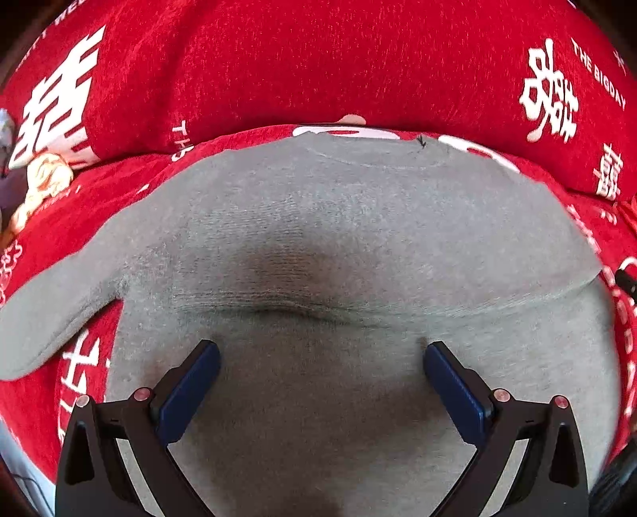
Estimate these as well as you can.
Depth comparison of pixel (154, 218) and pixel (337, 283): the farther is pixel (154, 218).
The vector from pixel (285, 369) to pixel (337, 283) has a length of 54 mm.
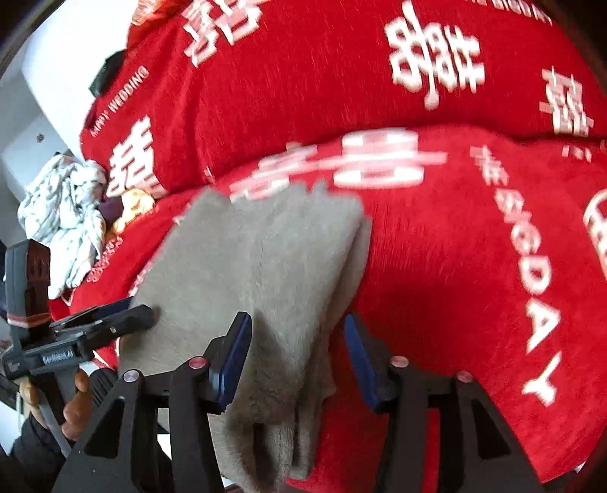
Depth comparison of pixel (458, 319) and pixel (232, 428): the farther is pixel (458, 319).
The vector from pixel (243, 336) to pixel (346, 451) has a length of 108 mm.
